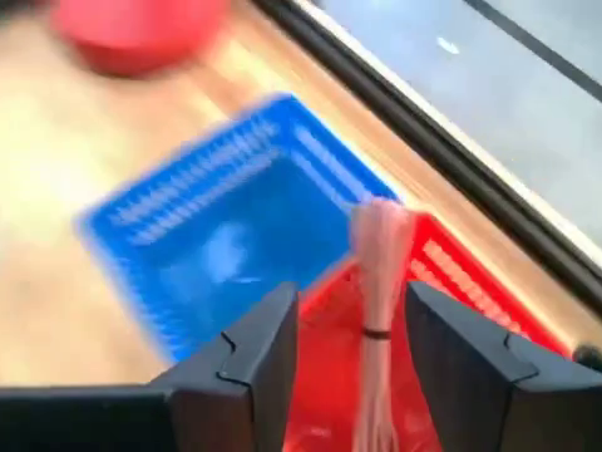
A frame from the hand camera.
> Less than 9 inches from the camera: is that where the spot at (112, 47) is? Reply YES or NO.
NO
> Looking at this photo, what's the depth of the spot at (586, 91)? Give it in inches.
Roughly 54.3 inches
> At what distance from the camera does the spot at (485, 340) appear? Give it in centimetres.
Roughly 7.0 centimetres
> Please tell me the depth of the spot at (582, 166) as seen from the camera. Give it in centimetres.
Roughly 127.0 centimetres
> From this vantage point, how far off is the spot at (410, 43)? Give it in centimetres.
Roughly 147.4 centimetres
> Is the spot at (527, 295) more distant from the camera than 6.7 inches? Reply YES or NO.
YES
